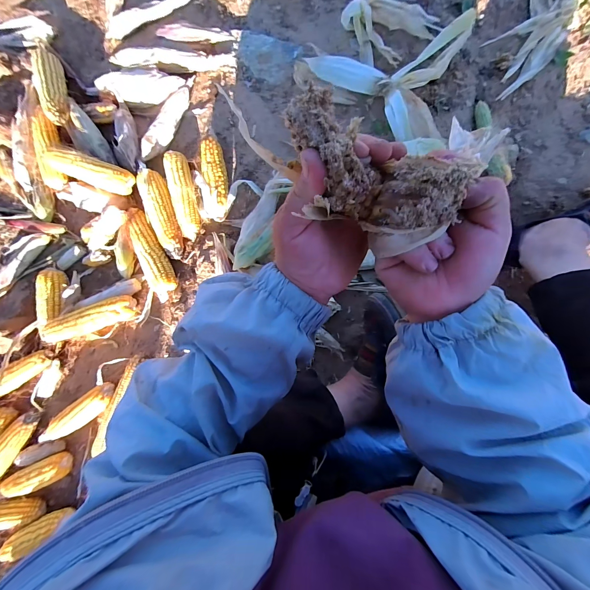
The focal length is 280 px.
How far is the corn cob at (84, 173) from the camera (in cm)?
56.1
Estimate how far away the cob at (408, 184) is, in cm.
17.5
